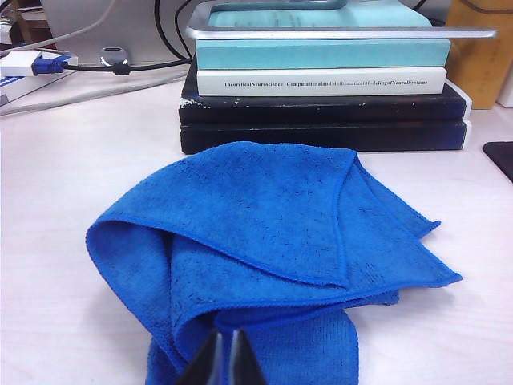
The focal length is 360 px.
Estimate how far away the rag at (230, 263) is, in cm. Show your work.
Physical size ≈ 21.8 cm
Edge pixels: (94, 263), (443, 263)
Size in the image = 443 − 94 = 349 px
Distance = focal length × physical size ÷ size in the image = 360 × 21.8 ÷ 349 = 22.5 cm
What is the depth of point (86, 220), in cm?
30.0
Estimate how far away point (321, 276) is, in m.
0.218
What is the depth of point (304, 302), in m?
0.200
